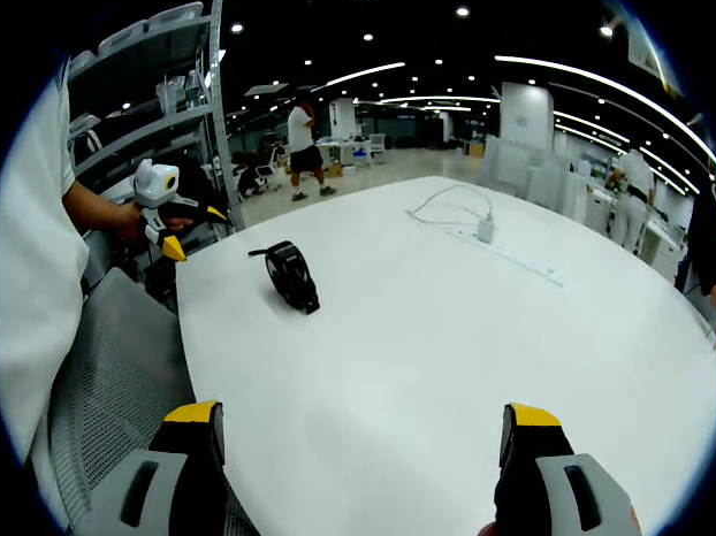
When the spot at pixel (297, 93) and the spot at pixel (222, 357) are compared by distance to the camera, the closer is the spot at pixel (222, 357).
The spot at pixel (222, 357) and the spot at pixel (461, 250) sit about 46 centimetres from each other.
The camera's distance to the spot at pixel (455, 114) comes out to 449 centimetres.
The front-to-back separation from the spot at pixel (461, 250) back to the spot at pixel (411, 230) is 8 centimetres.
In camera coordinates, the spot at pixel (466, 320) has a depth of 30 centimetres.
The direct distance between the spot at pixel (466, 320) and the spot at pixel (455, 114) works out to 593 centimetres.
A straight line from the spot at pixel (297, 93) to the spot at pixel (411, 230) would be 567 centimetres long.
